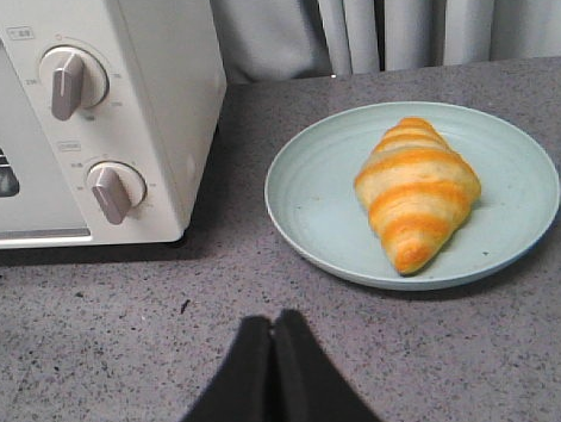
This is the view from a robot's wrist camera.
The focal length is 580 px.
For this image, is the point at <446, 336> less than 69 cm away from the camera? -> yes
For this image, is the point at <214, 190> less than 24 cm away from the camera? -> no
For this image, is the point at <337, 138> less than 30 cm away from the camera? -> no
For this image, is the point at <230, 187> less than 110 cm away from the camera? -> yes
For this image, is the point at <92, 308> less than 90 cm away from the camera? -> yes
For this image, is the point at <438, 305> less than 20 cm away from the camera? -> no
